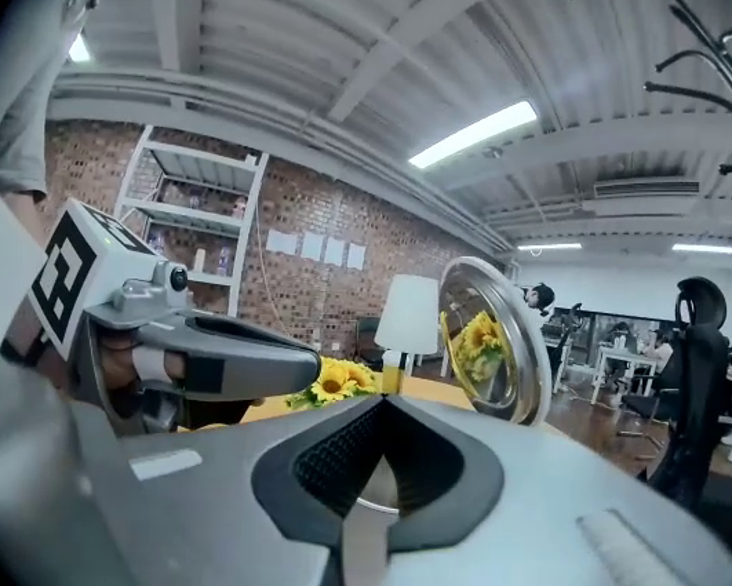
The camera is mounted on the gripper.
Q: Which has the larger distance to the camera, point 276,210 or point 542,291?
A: point 276,210
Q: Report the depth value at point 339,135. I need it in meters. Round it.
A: 1.8
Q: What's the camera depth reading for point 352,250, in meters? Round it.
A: 2.5
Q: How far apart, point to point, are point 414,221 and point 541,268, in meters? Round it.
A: 3.2
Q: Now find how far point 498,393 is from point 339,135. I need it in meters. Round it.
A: 2.4
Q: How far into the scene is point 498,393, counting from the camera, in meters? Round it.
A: 0.1
